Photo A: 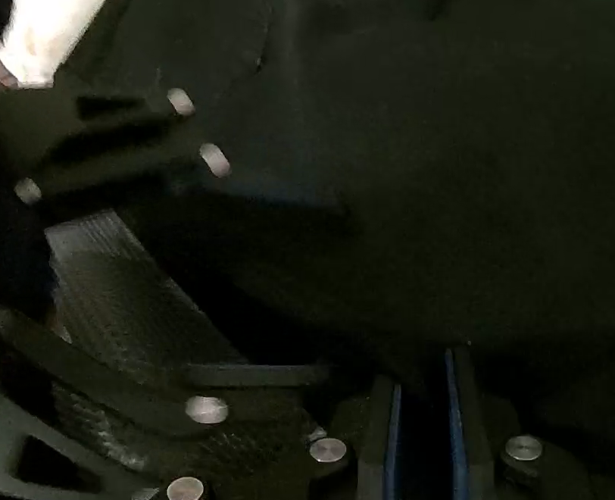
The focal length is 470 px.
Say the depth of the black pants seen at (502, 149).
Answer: 14.6cm
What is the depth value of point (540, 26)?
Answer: 15.8cm
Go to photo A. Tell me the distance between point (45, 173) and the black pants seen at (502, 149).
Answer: 14.7cm
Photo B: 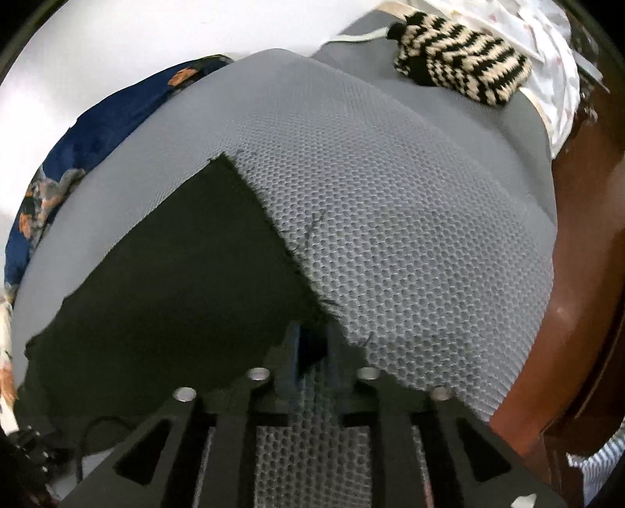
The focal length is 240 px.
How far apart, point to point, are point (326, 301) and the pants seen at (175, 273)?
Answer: 11.1cm
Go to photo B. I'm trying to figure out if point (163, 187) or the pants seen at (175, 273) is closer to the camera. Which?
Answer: The pants seen at (175, 273)
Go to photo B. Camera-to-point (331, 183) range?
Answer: 16.3cm
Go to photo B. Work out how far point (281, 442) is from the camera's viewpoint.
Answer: 10.7cm
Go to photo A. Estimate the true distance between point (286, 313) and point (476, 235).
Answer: 7.3cm
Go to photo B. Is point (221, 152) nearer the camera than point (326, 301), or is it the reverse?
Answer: Point (326, 301)
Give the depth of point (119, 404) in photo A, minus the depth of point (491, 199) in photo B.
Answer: -3.7cm
